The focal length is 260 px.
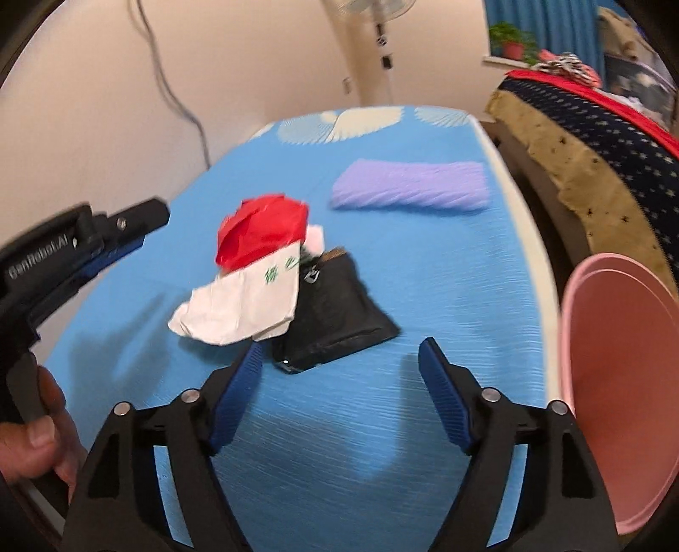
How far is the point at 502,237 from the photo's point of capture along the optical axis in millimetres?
162

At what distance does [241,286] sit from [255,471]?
0.347 feet

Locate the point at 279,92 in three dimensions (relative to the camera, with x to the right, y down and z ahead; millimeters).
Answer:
(-167, -525, 586)

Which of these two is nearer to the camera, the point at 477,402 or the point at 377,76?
the point at 477,402

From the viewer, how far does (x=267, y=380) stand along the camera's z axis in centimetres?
13.6

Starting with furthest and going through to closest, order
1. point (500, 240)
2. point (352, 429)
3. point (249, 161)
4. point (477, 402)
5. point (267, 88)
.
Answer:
point (267, 88) → point (249, 161) → point (500, 240) → point (352, 429) → point (477, 402)

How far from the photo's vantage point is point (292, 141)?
43.4 centimetres

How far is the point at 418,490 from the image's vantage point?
0.271 feet

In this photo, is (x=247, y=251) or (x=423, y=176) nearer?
(x=247, y=251)

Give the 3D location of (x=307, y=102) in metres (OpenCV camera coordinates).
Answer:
(-0.108, -0.611, 0.749)

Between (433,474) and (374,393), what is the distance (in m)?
0.051

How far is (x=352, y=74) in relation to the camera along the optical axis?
1.127 m

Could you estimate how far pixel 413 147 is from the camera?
0.316 meters

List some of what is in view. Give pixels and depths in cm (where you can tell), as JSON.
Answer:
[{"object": "black packet", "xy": [335, 306], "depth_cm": 15.8}, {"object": "pink bin", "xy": [615, 382]}, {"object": "red wrapper", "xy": [263, 234], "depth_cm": 18.0}]

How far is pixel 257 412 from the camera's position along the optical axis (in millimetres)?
123

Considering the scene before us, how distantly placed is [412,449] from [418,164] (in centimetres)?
25.4

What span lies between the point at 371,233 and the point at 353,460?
6.36 inches

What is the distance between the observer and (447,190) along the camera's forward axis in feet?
0.667
